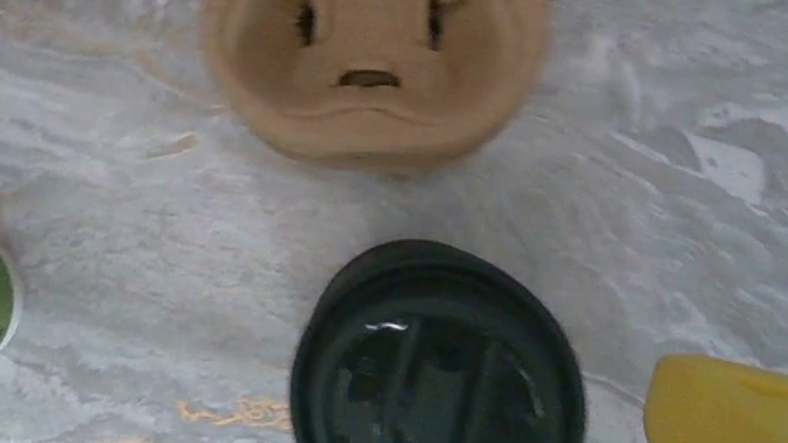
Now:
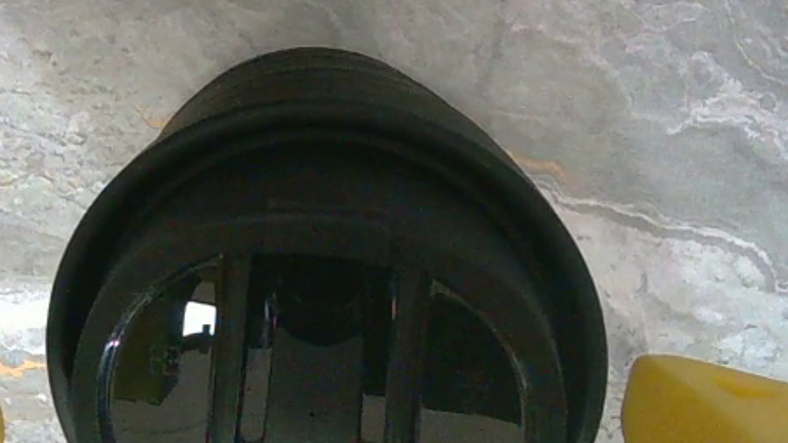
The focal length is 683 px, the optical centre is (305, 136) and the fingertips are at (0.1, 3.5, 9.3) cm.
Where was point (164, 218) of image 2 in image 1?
[384, 298]
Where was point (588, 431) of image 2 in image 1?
out of view
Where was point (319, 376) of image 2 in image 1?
[441, 387]
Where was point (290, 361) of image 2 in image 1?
[427, 377]
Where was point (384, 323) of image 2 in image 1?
[478, 366]
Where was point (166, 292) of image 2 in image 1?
[378, 330]
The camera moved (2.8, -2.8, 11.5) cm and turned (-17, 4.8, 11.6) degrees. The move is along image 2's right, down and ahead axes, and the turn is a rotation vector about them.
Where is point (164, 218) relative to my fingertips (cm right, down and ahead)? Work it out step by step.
Same point in image 1: (384, 298)
Lens distortion: small
Without the rotation = (384, 298) rotated by (17, -4.8, -11.6) degrees = (335, 80)
Disparity in x = 335 - 164 = 171 px
Pixels from centre = 335 - 305 = 30 px
Depth = (focal length * move right - pixels from centre * move ahead) / disparity = (683 * 2.8 - 30 * 11.5) / 171 = (1912.4 - 345) / 171 = 1567.4 / 171 = 9.2 cm
Right of the camera = (x - centre x) * depth / focal length = (164 - 305) * 9.2 / 683 = -1.9 cm
Down from the camera = (y - centre y) * depth / focal length = (218 - 136) * 9.2 / 683 = 1.1 cm
From the fingertips = (right, down, depth) - fingertips = (-1.9, 1.1, 9.2) - (0.1, 3.5, 9.3) = (-2.0, -2.4, -0.1) cm
Would closing now pinch that exact spot? no
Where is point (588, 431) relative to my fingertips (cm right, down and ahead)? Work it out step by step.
Same point in image 1: out of view, so can't triangulate
Depth by eye ~ 10.1 cm
Right of the camera = (x - centre x) * depth / focal length = (588 - 305) * 10.1 / 683 = 4.2 cm
Down from the camera = (y - centre y) * depth / focal length = (431 - 136) * 10.1 / 683 = 4.4 cm
From the fingertips = (right, down, depth) - fingertips = (4.2, 4.4, 10.1) - (0.1, 3.5, 9.3) = (4.1, 0.9, 0.8) cm
Would closing now pinch that exact spot? maybe
